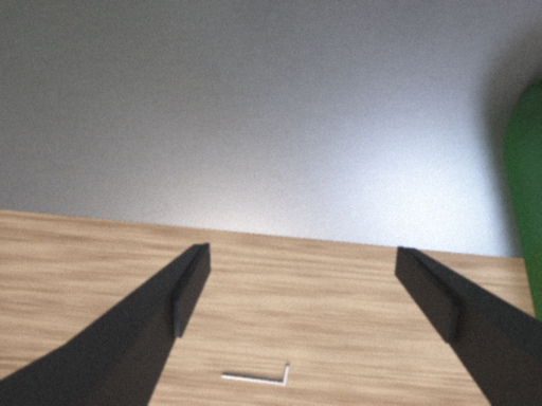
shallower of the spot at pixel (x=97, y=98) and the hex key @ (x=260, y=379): The spot at pixel (x=97, y=98)
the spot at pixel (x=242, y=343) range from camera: 0.269 meters
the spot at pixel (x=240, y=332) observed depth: 0.266 meters
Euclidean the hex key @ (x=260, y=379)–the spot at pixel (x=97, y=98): 0.244 meters
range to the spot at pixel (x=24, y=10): 0.204 meters
